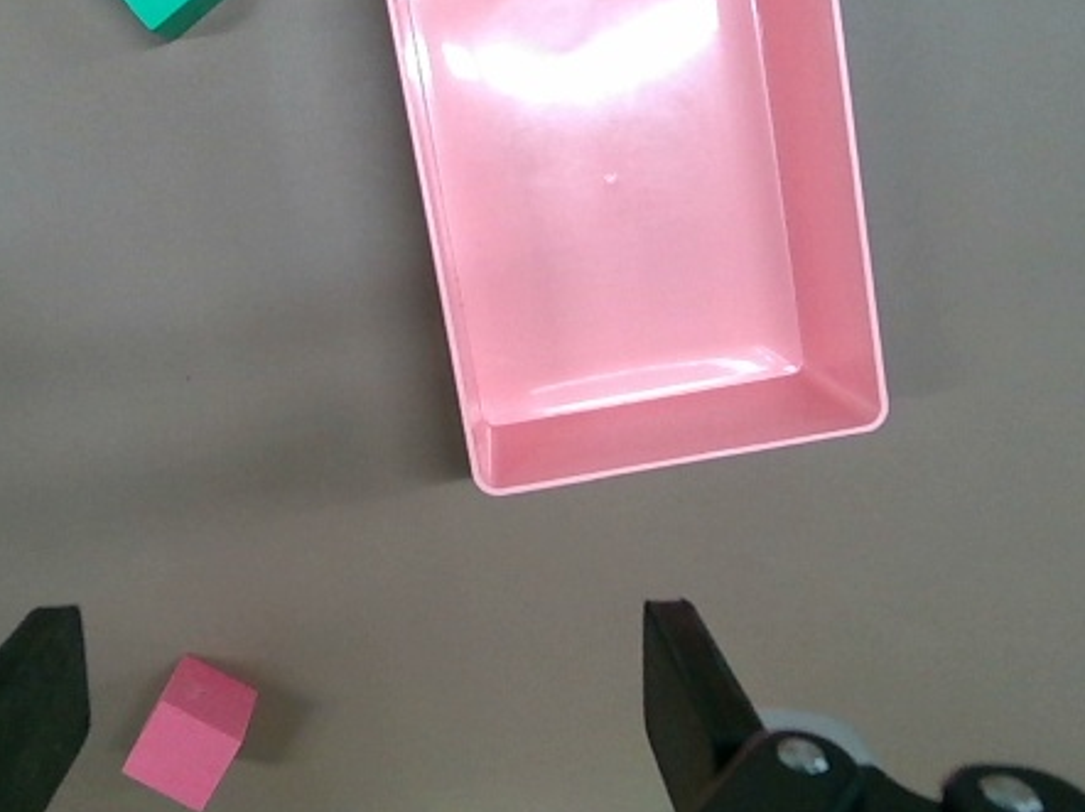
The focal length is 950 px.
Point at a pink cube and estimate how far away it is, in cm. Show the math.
Location: (195, 732)
Edges: (152, 711), (235, 755)
Size in pixels = sqrt((235 - 152)^2 + (755 - 711)^2) = 94 px
Real size: about 6.1 cm
Distance from the camera = focal length * real size / size in pixels = 950 * 6.1 / 94 = 61.6 cm
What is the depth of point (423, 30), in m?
0.61
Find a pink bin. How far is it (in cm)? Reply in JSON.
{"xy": [627, 69], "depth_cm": 61.1}
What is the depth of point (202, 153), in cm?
62.5
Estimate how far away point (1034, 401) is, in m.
0.64
